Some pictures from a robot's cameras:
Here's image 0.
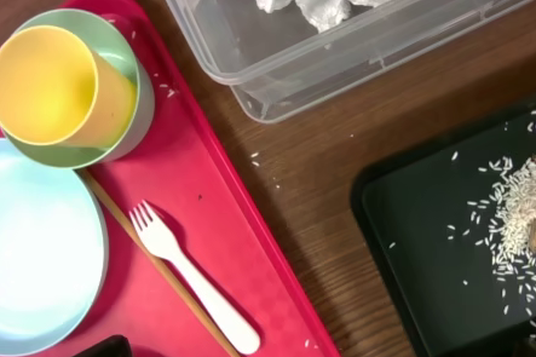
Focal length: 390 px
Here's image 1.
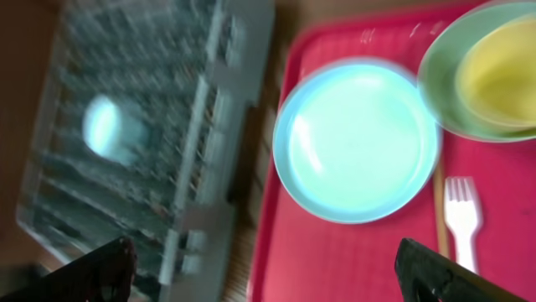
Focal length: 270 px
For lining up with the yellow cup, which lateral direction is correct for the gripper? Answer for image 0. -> left
